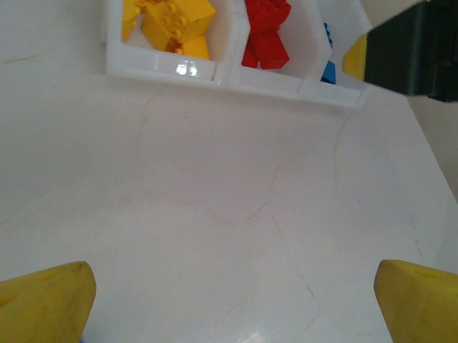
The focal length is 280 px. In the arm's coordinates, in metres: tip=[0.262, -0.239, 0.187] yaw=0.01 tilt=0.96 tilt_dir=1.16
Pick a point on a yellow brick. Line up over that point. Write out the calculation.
Yellow brick: at (195, 48)
Going straight down, the gripper lands at: (130, 283)
Offset right in the image ≈ 0.028 m
Offset up in the image ≈ 0.233 m
Image right, in the arm's axes = (cos(yaw), sin(yaw)) = (cos(0.01), sin(0.01)) = (1.000, 0.010)
Image up, in the arm's axes = (-sin(yaw), cos(yaw)) = (-0.010, 1.000)
Move = offset right × image right + offset up × image up = 0.028 × (1.000, 0.010) + 0.233 × (-0.010, 1.000) = (0.026, 0.233) m
Target = tip + move = (0.262, -0.239) + (0.026, 0.233) = (0.288, -0.006) m
Distance to move = √(0.026² + 0.233²) = 0.234 m
Lined up already (within 0.02 m)? 0.234 ≥ 0.02, so no
